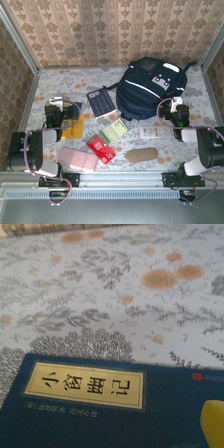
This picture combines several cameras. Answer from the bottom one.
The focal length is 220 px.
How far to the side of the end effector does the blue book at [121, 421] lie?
right: 0.020 metres
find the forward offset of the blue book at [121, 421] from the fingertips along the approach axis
0.037 metres
